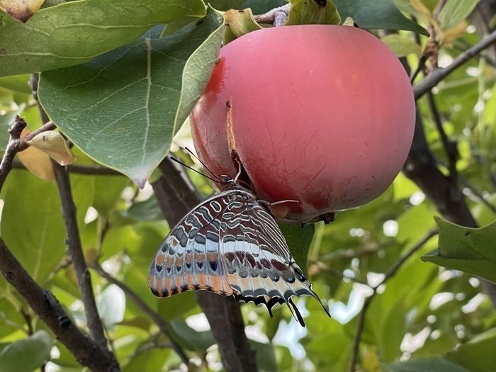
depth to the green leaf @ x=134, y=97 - 0.313 meters.
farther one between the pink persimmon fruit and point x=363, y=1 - Point x=363, y=1.
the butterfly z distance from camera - 0.310 meters.
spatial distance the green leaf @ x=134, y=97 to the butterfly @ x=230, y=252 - 0.055 meters.
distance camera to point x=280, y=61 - 0.308 meters.
